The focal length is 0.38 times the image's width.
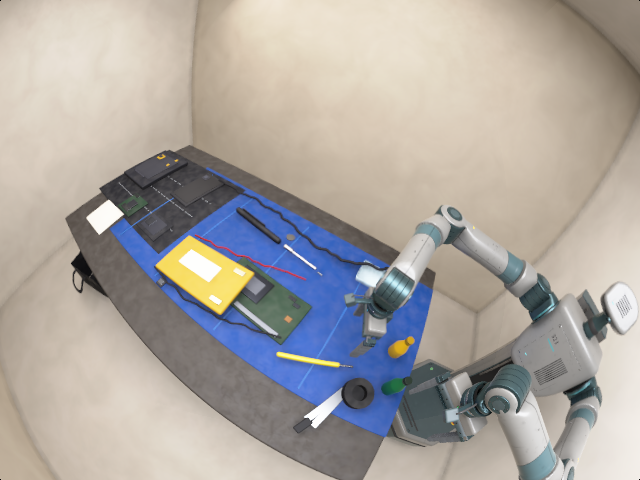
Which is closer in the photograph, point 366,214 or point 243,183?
point 243,183

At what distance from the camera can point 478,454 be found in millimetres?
820

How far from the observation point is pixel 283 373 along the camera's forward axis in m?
0.700

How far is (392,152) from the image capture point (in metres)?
1.578

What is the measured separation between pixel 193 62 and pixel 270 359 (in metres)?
2.794

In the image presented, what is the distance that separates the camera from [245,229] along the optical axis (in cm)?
109.5

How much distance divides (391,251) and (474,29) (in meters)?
1.452

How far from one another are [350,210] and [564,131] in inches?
71.39

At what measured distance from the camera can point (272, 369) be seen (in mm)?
701

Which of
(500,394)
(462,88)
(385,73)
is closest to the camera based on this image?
(500,394)

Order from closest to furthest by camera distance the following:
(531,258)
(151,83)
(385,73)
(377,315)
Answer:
(377,315)
(385,73)
(531,258)
(151,83)

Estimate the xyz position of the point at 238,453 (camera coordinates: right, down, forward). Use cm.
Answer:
(-45.9, 120.3, 92.2)

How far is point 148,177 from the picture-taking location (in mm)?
1154

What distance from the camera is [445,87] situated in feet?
3.721

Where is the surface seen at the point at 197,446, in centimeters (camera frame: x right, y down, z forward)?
(-69.6, 117.3, 88.1)

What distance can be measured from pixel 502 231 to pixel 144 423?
8.986 feet

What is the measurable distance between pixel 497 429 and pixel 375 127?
216.7 centimetres

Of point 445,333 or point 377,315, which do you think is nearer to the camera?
point 377,315

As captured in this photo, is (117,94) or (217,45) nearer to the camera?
(117,94)

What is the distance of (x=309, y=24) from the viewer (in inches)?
48.36

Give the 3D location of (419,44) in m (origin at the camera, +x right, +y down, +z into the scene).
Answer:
(0.607, -1.193, 1.038)

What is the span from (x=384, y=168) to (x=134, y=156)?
2435mm

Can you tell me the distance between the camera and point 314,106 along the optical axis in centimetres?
163.7
